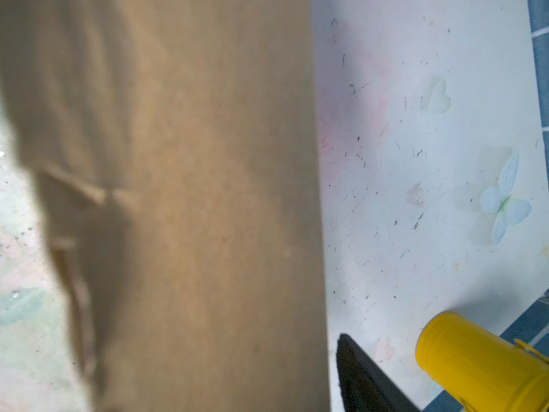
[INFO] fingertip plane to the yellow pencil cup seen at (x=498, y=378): 86 mm
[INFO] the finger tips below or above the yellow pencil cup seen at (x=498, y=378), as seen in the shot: Above
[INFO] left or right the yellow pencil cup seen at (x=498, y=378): Right
